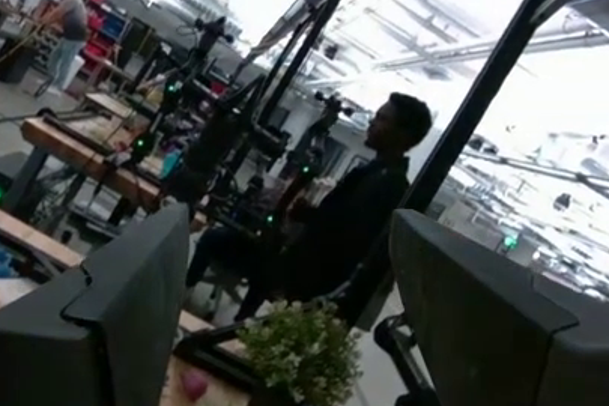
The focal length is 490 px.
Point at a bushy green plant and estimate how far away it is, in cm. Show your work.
Location: (299, 343)
Edge pixels: (268, 384), (345, 326)
Apparent size = sqrt((345 - 268)^2 + (384 - 326)^2) = 96 px
Actual size: about 15.0 cm
Distance from the camera = focal length * actual size / apparent size = 490 * 15.0 / 96 = 76.6 cm
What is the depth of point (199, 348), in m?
0.867
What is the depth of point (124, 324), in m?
0.067
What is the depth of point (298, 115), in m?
4.820
